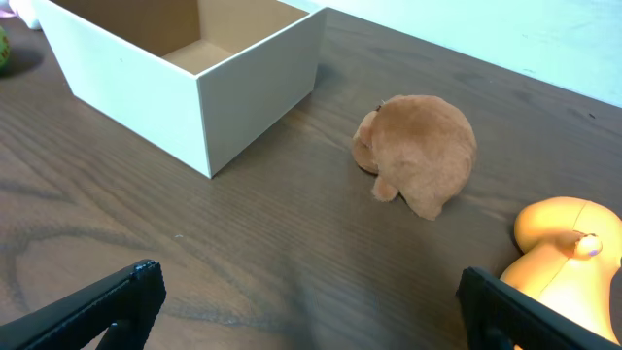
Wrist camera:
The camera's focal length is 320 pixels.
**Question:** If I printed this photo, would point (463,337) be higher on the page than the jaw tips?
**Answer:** No.

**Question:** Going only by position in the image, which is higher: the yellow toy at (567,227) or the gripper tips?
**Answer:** The yellow toy at (567,227).

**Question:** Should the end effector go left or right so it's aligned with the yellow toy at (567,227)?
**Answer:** Right.

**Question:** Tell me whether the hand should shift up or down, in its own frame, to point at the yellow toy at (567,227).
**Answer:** Down.

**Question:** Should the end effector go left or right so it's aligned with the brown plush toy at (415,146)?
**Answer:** Right.

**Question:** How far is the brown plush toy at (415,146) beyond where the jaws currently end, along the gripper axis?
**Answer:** 0.163 meters.

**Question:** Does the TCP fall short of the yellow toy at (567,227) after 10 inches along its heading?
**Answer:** No.

